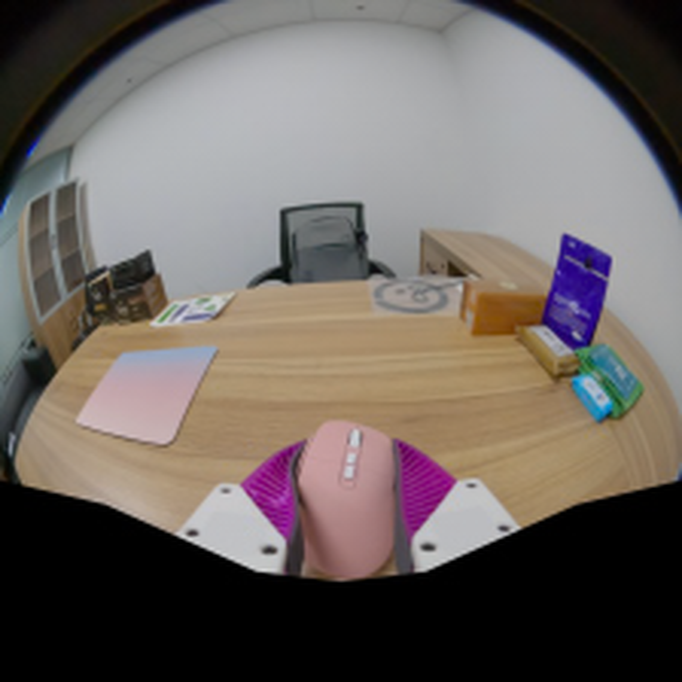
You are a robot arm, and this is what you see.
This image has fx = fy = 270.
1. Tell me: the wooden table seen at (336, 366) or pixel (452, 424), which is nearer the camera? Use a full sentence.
Between the wooden table seen at (336, 366) and pixel (452, 424), the lens is nearest to pixel (452, 424).
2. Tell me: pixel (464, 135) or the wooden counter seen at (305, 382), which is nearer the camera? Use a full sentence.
Between pixel (464, 135) and the wooden counter seen at (305, 382), the lens is nearest to the wooden counter seen at (305, 382).
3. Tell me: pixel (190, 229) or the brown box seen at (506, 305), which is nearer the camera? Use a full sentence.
Between pixel (190, 229) and the brown box seen at (506, 305), the lens is nearest to the brown box seen at (506, 305).
